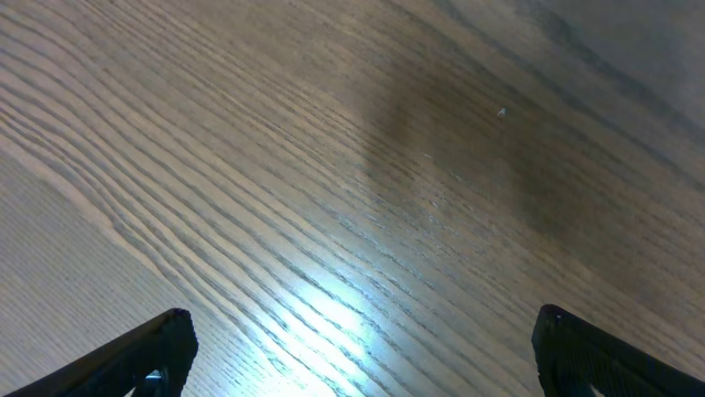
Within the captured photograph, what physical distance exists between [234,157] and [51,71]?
135 millimetres

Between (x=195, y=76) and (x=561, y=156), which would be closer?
(x=561, y=156)

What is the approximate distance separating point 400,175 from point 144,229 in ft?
0.509

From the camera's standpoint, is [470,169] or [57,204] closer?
[470,169]

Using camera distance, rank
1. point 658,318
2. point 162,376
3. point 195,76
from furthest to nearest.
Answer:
point 195,76, point 658,318, point 162,376

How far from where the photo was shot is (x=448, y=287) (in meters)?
0.184

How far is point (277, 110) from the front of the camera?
0.646 ft

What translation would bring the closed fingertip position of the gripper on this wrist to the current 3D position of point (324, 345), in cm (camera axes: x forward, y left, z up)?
(10.2, 1.6, -4.7)

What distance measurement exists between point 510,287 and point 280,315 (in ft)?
0.406

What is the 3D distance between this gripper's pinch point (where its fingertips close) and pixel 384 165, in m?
0.107

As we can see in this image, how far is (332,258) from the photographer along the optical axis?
0.194 m

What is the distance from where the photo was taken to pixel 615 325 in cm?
17.2

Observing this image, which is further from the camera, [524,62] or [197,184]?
[197,184]

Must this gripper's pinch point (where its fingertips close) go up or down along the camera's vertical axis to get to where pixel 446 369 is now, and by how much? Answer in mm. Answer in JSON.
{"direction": "down", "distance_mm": 55}

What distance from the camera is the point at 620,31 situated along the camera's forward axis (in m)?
0.167

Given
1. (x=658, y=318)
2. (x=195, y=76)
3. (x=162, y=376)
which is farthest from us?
(x=195, y=76)

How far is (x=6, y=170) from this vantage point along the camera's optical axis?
229 millimetres

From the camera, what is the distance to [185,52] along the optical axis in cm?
20.5

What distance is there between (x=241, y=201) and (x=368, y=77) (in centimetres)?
9.7

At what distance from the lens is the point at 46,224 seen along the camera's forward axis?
0.740 feet

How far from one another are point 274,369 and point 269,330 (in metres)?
0.023

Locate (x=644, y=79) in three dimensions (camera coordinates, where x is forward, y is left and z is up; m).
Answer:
(0.166, -0.136, 0.056)

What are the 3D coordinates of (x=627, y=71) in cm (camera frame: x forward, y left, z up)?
(16.7, -12.8, 6.0)

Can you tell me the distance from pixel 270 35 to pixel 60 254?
0.624ft

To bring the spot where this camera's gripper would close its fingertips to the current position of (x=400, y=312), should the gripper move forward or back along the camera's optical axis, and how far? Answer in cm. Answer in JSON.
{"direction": "forward", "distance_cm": 9.4}

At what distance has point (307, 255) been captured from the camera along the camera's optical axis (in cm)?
19.7

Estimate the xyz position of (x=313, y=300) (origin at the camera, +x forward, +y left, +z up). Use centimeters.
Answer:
(19.7, 2.3, -5.6)
